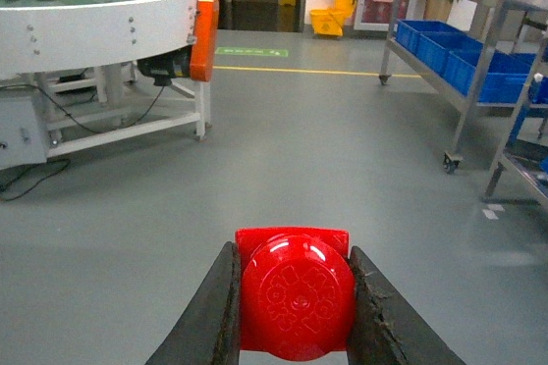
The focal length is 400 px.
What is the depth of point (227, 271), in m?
0.080
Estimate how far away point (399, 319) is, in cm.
7.1
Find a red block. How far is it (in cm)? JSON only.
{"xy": [297, 297], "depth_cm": 8.3}
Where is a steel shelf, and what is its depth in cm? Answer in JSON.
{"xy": [442, 78], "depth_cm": 236.4}
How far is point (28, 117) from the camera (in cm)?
171.8
